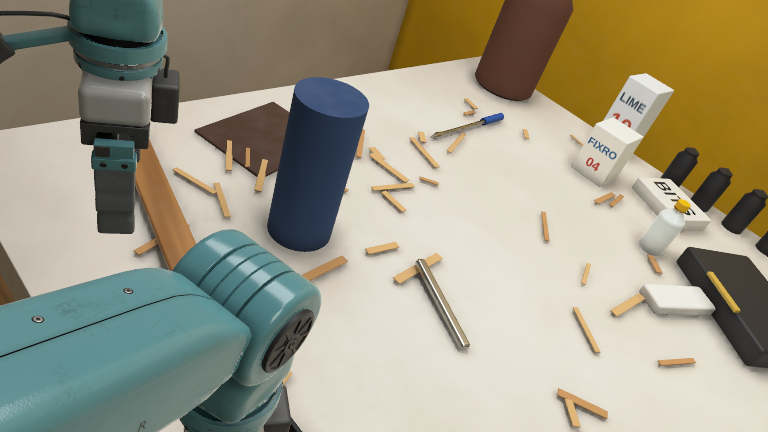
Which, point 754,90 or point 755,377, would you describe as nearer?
point 755,377

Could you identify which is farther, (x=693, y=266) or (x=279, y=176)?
(x=693, y=266)

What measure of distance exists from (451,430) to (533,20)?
1.116 m

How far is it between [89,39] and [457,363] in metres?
0.643

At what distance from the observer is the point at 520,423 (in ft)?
2.630

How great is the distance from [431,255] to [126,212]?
613mm

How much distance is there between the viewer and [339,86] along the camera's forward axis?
0.852 metres

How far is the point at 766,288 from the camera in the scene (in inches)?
45.49

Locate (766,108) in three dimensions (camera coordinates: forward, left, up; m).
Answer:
(1.811, -1.211, 0.340)

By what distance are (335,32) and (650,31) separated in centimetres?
127.0

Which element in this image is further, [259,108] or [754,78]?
[754,78]

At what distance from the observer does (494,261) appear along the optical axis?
3.479 ft

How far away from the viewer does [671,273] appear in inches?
46.97

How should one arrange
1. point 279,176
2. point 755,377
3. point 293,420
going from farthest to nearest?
point 755,377, point 279,176, point 293,420

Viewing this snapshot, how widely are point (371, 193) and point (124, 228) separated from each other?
656 millimetres

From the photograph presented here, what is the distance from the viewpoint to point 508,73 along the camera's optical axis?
1.582m

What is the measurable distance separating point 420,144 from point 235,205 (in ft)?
1.582

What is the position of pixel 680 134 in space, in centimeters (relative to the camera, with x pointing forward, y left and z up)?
(201.5, -104.4, 28.7)

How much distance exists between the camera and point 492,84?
1.617 m

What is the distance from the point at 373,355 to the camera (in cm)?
82.1

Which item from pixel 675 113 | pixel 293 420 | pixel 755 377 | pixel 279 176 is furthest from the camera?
pixel 675 113

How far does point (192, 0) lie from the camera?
1.971 meters

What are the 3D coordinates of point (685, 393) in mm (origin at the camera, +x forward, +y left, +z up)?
(937, -493, -290)
